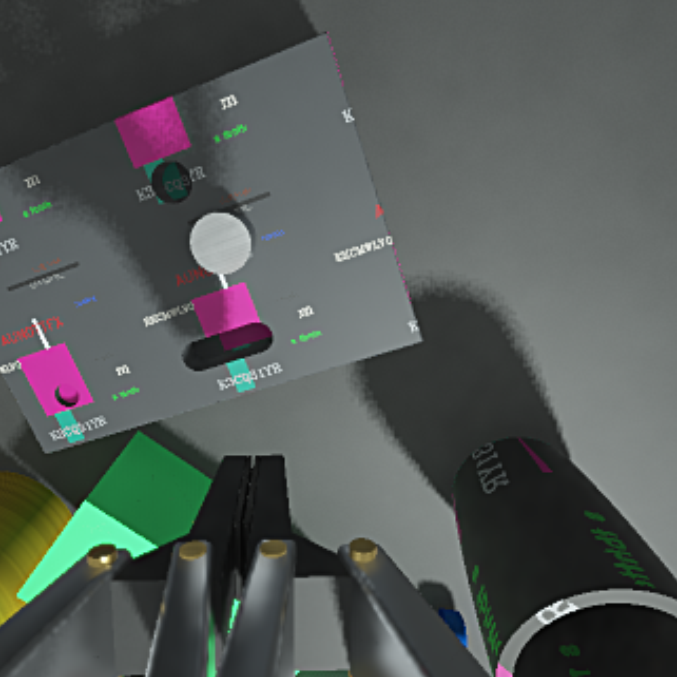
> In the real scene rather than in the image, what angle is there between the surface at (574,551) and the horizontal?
89°
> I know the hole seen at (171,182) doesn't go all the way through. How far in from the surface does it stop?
0.4 inches
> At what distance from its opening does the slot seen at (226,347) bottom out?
0.5 inches
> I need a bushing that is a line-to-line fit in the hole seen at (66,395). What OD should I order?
0.4 inches
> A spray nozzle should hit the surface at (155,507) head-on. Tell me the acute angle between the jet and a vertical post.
90°
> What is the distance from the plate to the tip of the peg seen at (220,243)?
0.4 inches
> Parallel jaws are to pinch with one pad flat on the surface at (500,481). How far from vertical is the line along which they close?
86°
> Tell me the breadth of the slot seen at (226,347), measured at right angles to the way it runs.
0.4 inches
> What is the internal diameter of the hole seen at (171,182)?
0.5 inches
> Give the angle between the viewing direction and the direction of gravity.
19°
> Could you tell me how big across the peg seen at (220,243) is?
0.7 inches
